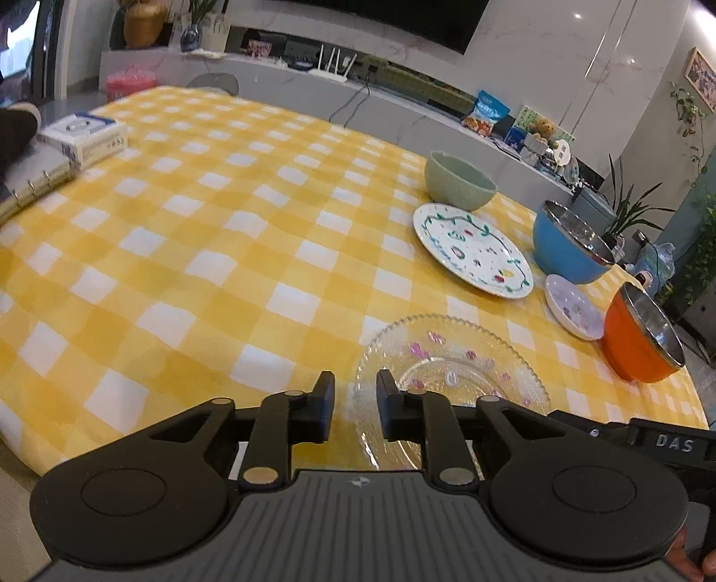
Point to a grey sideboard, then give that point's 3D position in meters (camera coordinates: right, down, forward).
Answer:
(340, 99), at (-0.091, -0.986, 1.438)

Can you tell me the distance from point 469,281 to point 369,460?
0.608 ft

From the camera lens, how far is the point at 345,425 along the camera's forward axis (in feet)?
0.538

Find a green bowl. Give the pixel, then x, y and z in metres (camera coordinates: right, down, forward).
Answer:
(459, 186), at (0.114, -0.128, 0.354)

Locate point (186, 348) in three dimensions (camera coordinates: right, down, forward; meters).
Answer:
(-0.093, 0.027, 0.163)

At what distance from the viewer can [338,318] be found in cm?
21.7

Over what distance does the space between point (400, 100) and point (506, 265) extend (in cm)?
151.3

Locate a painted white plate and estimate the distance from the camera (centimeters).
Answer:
(472,249), 33.4 centimeters

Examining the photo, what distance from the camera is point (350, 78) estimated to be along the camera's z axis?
4.991 ft

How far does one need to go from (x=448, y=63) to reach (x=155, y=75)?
5.548 feet

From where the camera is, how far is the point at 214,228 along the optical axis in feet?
0.776

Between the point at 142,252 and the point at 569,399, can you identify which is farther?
the point at 569,399

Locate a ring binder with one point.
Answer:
(31, 188)

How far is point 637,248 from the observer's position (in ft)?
6.045

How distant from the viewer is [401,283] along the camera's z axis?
264mm

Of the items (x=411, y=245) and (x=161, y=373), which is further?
(x=411, y=245)

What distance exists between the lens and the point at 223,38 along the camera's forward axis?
1.386m

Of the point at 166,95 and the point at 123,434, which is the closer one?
the point at 123,434

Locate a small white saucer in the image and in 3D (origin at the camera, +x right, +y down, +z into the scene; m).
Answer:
(573, 307), at (0.258, 0.010, 0.344)

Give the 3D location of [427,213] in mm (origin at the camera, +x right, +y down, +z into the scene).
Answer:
(73, -92, 346)

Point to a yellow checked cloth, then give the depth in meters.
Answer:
(202, 233), 0.228 meters

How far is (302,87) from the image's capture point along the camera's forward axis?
1418mm

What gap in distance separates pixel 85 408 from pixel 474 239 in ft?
1.233
